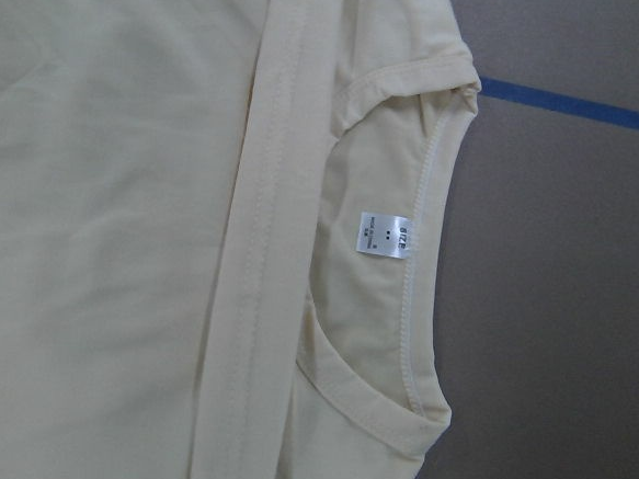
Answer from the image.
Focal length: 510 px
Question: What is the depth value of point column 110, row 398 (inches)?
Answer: 8.8

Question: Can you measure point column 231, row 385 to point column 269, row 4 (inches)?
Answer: 7.4

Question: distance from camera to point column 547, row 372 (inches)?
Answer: 9.7

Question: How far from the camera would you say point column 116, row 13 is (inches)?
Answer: 9.7

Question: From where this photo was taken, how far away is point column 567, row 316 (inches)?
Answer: 9.9

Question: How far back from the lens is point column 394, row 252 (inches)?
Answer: 9.7

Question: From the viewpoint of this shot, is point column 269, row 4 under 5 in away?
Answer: no

